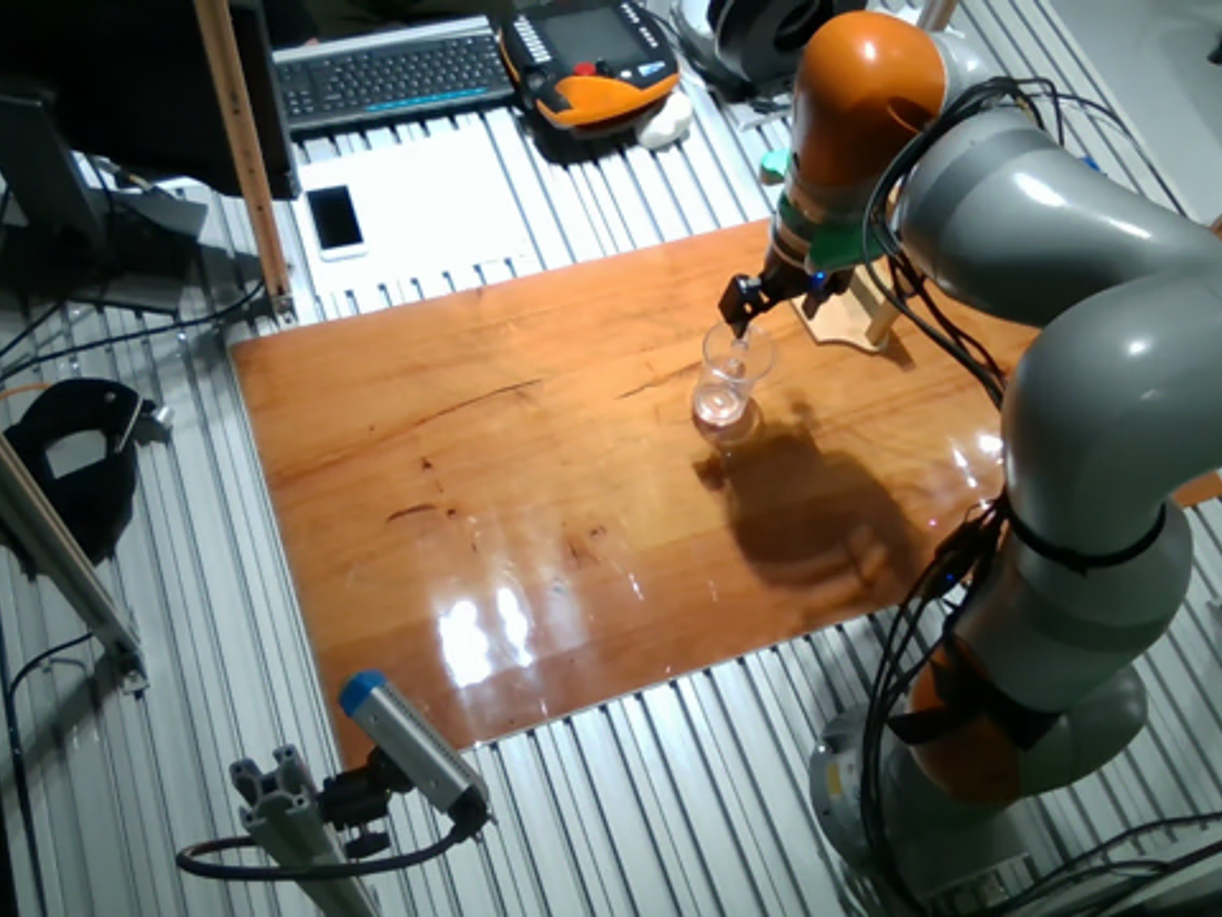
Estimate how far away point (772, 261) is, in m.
1.22
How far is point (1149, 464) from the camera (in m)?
0.72
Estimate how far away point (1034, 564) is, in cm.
85.4
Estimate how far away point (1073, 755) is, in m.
0.96
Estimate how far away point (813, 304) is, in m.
1.33
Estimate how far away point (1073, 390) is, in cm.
71.4
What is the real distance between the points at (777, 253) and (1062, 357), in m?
0.52
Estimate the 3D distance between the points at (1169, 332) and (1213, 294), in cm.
4.5
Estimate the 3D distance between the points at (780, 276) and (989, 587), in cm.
43.5
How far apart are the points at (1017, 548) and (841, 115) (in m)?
0.39
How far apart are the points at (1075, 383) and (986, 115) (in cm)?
27.4
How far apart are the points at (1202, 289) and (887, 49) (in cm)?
35.0
